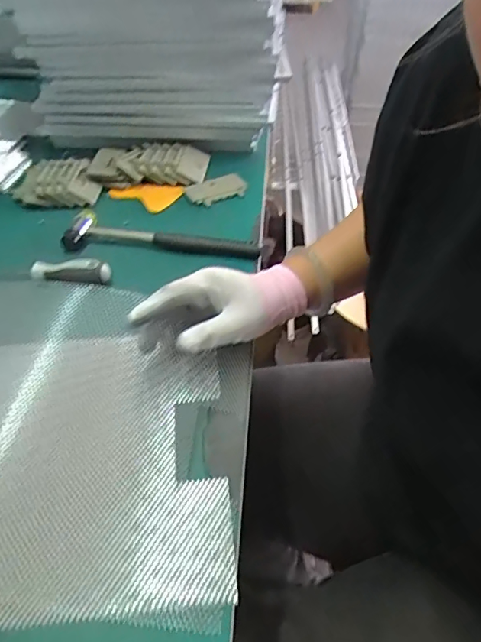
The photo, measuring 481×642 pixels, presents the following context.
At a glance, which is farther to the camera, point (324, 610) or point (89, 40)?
point (89, 40)

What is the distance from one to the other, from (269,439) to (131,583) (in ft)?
0.879

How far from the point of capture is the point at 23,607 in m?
0.308

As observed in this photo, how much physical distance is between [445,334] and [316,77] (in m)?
1.364

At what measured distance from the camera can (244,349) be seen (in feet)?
1.472

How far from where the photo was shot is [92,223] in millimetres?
591

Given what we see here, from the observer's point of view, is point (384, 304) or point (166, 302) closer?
point (384, 304)

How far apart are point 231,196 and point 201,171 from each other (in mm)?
78

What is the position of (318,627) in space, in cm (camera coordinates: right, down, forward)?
(6.8, 26.4, 40.1)

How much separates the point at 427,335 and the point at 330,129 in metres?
1.012

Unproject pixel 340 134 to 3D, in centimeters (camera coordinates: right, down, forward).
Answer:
(25.4, -47.0, 117.3)

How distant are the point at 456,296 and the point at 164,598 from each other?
27.1 cm

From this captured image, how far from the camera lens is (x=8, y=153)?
747 mm

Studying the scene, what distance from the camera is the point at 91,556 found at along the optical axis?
334 millimetres

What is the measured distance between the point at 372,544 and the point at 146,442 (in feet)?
0.882

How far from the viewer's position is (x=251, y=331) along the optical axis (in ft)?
1.400

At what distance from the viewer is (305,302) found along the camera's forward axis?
0.466 metres

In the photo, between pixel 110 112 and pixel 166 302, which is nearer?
pixel 166 302

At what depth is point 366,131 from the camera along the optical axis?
4.936ft

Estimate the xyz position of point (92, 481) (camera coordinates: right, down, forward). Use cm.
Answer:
(-12.0, 13.0, 37.7)

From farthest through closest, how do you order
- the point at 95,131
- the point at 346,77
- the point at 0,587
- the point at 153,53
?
the point at 346,77 > the point at 95,131 > the point at 153,53 > the point at 0,587

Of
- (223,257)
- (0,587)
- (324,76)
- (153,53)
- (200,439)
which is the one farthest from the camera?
(324,76)

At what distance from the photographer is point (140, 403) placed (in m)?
0.419
